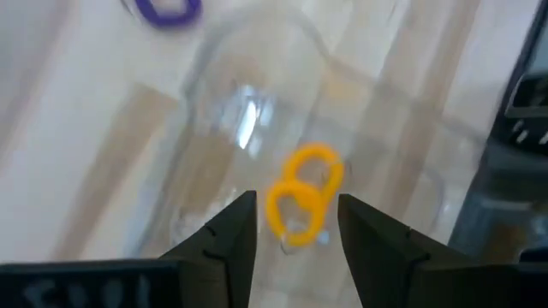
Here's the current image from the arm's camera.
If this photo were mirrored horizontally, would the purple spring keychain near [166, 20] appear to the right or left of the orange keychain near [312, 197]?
Right
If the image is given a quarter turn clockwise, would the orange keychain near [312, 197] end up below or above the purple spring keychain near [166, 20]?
Below
